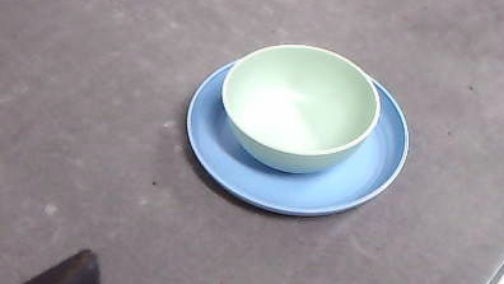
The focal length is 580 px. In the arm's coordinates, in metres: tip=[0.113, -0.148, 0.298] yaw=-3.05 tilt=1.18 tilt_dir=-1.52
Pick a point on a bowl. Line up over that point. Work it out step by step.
Bowl: pixel (301, 105)
Spot straight below the gripper: below the picture
Error right in the picture ≈ 0.012 m
Error up in the picture ≈ 0.355 m
Picture right, in the arm's axes = (cos(yaw), sin(yaw)) = (cos(-3.05), sin(-3.05)) = (-0.996, -0.091)
Picture up, in the arm's axes = (-sin(yaw), cos(yaw)) = (0.091, -0.996)
Move = error right * picture right + error up * picture up = 0.012 * (-0.996, -0.091) + 0.355 * (0.091, -0.996) = (0.020, -0.355) m
New position = tip + move = (0.113, -0.148) + (0.020, -0.355) = (0.133, -0.503) m
Length of the move = sqrt(0.020^2 + (-0.355)^2) = 0.356 m
Lined up before the move (within 0.02 m)? 0.356 >= 0.02, so no
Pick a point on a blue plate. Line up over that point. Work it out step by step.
Blue plate: pixel (340, 187)
Spot straight below the gripper: below the picture
Error right in the picture ≈ 0.048 m
Error up in the picture ≈ 0.260 m
Picture right, in the arm's axes = (cos(yaw), sin(yaw)) = (cos(-3.05), sin(-3.05)) = (-0.996, -0.091)
Picture up, in the arm's axes = (-sin(yaw), cos(yaw)) = (0.091, -0.996)
Move = error right * picture right + error up * picture up = 0.048 * (-0.996, -0.091) + 0.260 * (0.091, -0.996) = (-0.024, -0.263) m
New position = tip + move = (0.113, -0.148) + (-0.024, -0.263) = (0.089, -0.411) m
Length of the move = sqrt((-0.024)^2 + (-0.263)^2) = 0.264 m
Lined up before the move (within 0.02 m)? 0.264 >= 0.02, so no
